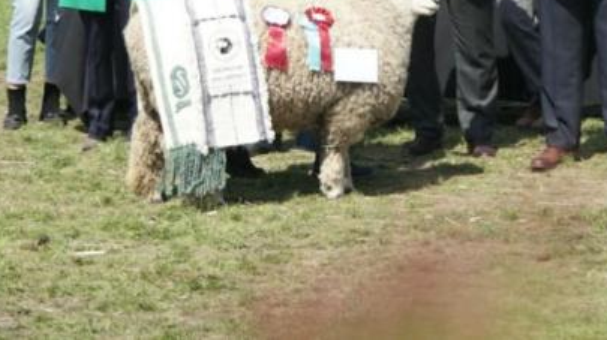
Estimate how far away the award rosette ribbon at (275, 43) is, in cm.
928.9
